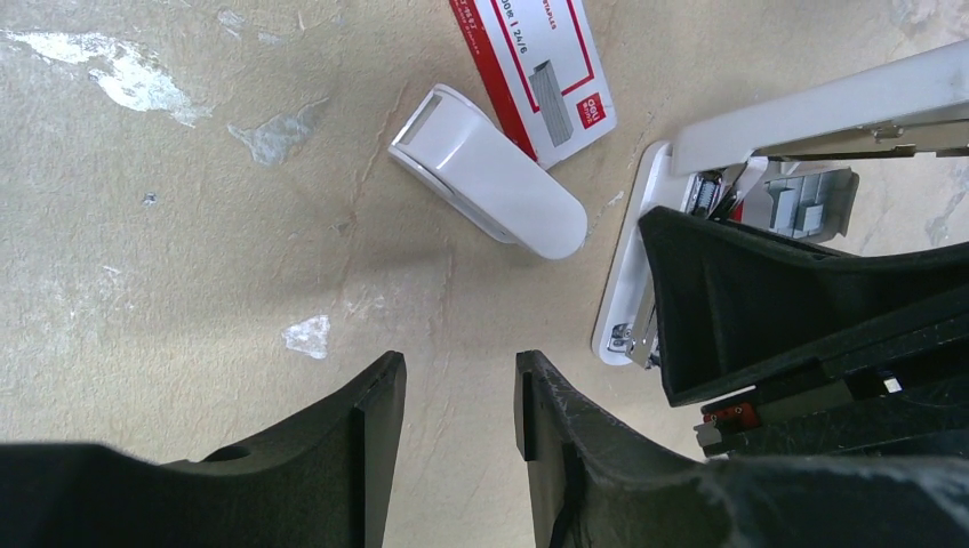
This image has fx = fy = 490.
Prompt: Relative to the hand, does the box @ (526,34) fall on the left or right?
Response: right

Prompt: How far does the TCP still need to travel forward to reach the level of the box @ (526,34)? Report lengths in inches. Digits only.
Response: 3

